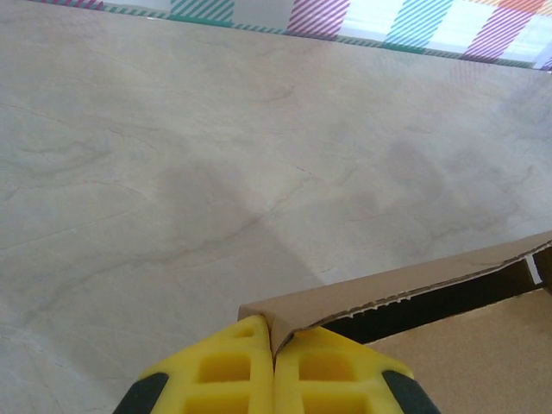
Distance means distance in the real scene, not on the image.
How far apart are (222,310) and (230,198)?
10.6 cm

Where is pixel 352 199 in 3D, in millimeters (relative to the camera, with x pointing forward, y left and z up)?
(355, -85, 9)

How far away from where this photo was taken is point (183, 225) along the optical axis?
292mm

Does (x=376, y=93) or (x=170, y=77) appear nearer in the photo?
(x=170, y=77)

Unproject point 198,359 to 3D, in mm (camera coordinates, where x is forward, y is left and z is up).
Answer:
(69, 15, -31)

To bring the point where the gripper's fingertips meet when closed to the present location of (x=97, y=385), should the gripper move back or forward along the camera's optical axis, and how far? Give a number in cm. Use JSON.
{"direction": "forward", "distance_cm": 12.3}

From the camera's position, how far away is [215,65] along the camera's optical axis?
0.424 m

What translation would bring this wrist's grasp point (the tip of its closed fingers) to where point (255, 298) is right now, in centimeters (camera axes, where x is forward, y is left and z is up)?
(17.9, 1.3, -3.8)

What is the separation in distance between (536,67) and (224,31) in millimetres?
659

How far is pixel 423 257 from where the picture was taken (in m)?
0.335

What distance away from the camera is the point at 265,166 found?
1.154 feet

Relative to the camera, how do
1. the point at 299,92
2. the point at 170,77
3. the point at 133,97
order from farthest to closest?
the point at 299,92
the point at 170,77
the point at 133,97

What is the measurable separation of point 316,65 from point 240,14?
140 mm

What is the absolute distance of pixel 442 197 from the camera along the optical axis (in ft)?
1.282

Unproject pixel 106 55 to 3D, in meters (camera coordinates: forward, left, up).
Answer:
(0.386, 0.189, 0.175)

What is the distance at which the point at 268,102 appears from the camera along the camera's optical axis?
16.09 inches

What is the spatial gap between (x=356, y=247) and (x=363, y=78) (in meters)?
0.283

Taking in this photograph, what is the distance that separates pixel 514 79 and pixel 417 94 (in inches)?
10.13

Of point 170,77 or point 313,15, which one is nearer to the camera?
point 170,77

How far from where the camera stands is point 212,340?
7.6 cm

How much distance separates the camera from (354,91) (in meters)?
0.465

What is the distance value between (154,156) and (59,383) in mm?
197

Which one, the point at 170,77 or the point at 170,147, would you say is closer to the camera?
the point at 170,147

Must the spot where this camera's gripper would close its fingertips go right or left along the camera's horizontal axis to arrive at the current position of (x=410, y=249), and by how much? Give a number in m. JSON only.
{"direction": "right", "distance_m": 0.138}

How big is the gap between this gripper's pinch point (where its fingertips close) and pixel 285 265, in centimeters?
20.3

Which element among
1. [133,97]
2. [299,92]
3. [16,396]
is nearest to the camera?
[16,396]

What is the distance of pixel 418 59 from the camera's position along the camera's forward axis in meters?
0.565
